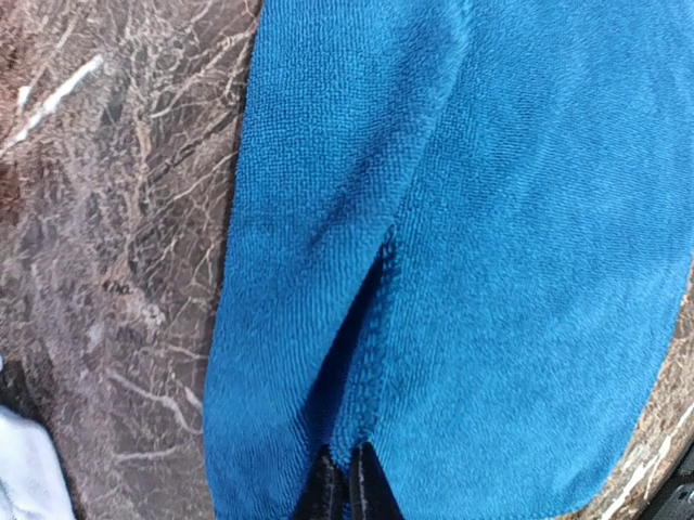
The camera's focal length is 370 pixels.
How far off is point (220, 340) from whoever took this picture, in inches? Point (220, 340) sits about 4.4 in away.
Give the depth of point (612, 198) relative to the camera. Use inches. Depth: 4.1 in.
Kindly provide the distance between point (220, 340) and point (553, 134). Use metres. About 0.125 m, straight-line.
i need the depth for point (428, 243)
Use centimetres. That's 10.6 cm.
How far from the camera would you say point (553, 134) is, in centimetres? Roughly 10.0 cm.
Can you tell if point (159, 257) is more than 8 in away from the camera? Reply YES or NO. NO.
